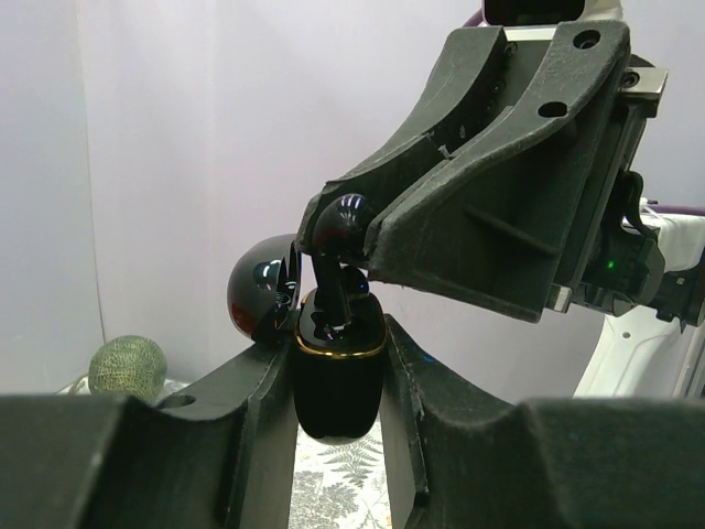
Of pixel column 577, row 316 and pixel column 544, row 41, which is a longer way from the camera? pixel column 577, row 316
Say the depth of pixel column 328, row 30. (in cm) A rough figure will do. 63
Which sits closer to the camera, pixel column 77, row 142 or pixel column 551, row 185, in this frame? pixel column 551, row 185
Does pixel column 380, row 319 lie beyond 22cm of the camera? No.
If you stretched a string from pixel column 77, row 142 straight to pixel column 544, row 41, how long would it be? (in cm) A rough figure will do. 81
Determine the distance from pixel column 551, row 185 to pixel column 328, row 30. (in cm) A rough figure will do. 59
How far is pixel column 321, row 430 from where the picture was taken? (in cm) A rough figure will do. 12
